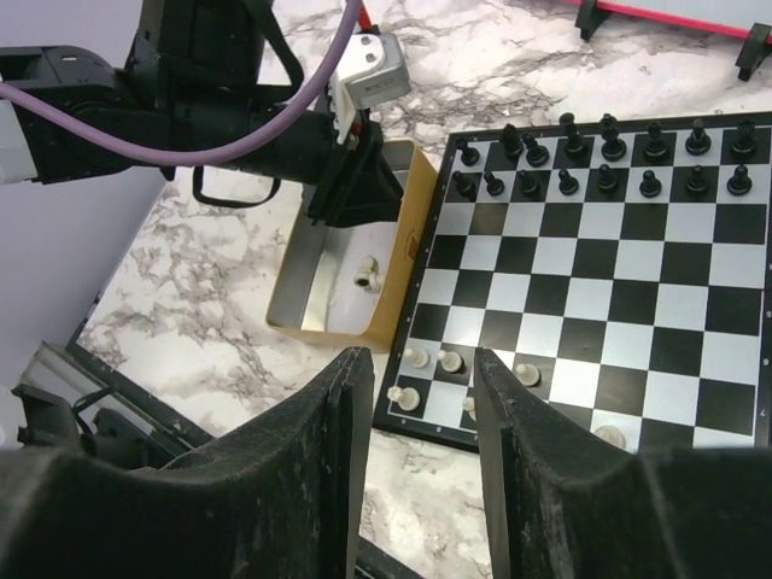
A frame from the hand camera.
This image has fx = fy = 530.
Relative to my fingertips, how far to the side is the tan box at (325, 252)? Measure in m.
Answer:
0.110 metres to the left.
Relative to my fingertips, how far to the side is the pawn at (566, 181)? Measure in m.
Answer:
0.106 metres to the right.
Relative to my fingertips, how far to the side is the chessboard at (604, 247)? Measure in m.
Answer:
0.130 metres to the right.
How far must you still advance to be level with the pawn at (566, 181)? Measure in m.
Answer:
0.253 metres.
